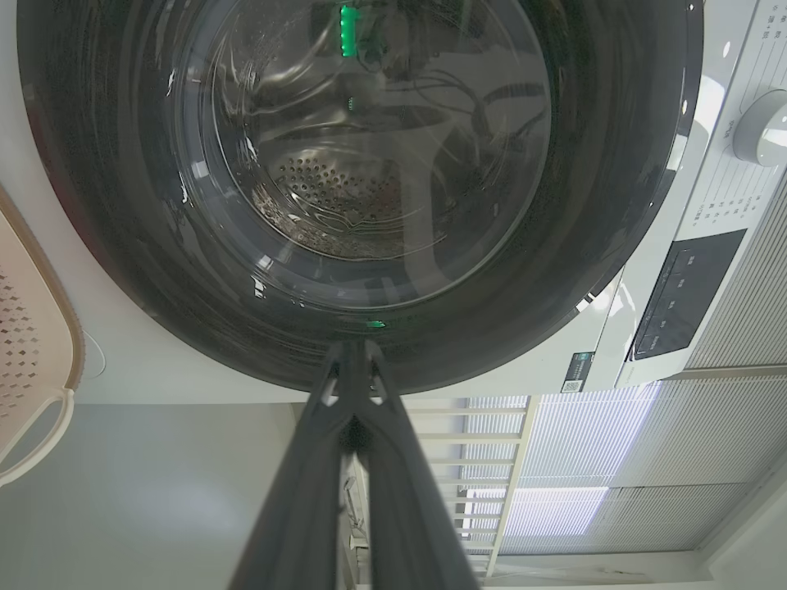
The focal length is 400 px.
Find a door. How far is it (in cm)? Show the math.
Position in the image: (97, 205)
Endpoints: (58, 197), (652, 197)
Span in the image = 652 - 58 = 594 px
Actual span ≈ 49.8 cm
Depth = focal length * actual span / span in the image = 400 * 49.8 / 594 = 33.5 cm
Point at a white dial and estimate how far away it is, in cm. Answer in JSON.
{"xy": [775, 127], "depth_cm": 32.2}
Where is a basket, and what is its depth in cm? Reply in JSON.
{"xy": [42, 345], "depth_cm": 43.0}
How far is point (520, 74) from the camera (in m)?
0.318
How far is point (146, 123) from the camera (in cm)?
31.8
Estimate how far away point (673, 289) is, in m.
0.420
